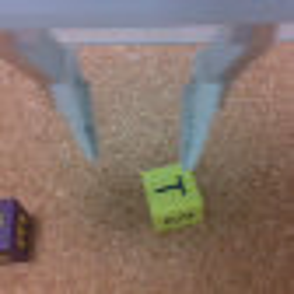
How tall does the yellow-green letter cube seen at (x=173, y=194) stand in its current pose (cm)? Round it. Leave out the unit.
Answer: 4
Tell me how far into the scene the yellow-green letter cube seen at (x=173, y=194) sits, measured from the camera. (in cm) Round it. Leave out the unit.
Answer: 25
